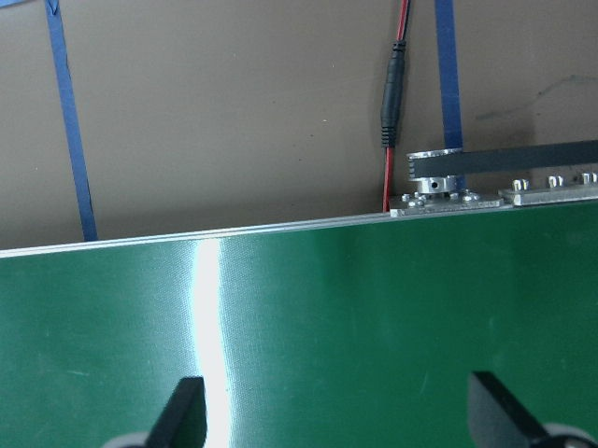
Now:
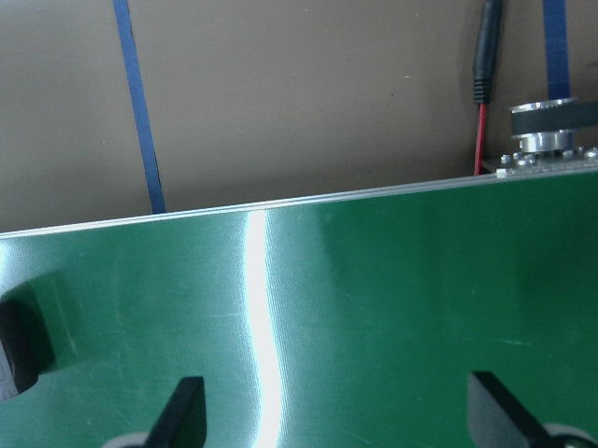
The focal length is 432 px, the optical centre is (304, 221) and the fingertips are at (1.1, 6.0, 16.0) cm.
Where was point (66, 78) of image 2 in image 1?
[0, 105]
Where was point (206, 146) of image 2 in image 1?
[139, 175]
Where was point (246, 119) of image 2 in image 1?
[177, 151]
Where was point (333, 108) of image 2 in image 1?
[258, 146]
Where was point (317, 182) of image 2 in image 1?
[245, 212]
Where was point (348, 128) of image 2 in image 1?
[272, 164]
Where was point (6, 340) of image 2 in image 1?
out of view
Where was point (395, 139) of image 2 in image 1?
[315, 175]
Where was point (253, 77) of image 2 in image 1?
[185, 114]
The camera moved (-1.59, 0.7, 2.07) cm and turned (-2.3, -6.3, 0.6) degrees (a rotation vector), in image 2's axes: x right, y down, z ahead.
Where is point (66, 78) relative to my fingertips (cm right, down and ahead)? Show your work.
In image 1: (0, 105)
Lens distortion: small
Without the rotation = (0, 105) rotated by (2.3, 6.3, -0.6) degrees = (62, 97)
Shift in y = 97 - 78 = 19 px
Pixels from centre = 97 - 221 = -124 px
Depth = (focal length · move down - pixels from centre · move ahead) / shift = (432 · 0.7 - (-124) · 2.07) / 19 = (302.4 - (-256.68)) / 19 = 559.08 / 19 = 29.4 cm
Right of the camera = (x - centre x) · depth / focal length = (66 - 304) · 29.4 / 432 = -16.2 cm
Down from the camera = (y - centre y) · depth / focal length = (78 - 221) · 29.4 / 432 = -9.7 cm
From the fingertips = (right, down, depth) - fingertips = (-16.2, -9.7, 29.4) - (1.1, 6.0, 16.0) = (-17.3, -15.7, 13.4) cm
If I closed now, would that point be between the fingertips? no
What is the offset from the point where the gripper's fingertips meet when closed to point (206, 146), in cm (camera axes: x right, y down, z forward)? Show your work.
In image 1: (139, 175)
Lens distortion: small
Without the rotation = (139, 175) rotated by (2.3, 6.3, -0.6) degrees = (190, 161)
Shift in x = 190 - 206 = -16 px
Pixels from centre = 190 - 304 = -114 px
Depth = (focal length · move right - pixels from centre · move ahead) / shift = (432 · (-1.59) - (-114) · 2.07) / (-16) = (-686.88 - (-235.98)) / (-16) = -450.9 / (-16) = 28.2 cm
Right of the camera = (x - centre x) · depth / focal length = (206 - 304) · 28.2 / 432 = -6.4 cm
Down from the camera = (y - centre y) · depth / focal length = (146 - 221) · 28.2 / 432 = -4.9 cm
From the fingertips = (right, down, depth) - fingertips = (-6.4, -4.9, 28.2) - (1.1, 6.0, 16.0) = (-7.5, -10.9, 12.2) cm
If I closed now, would that point be between the fingertips? no
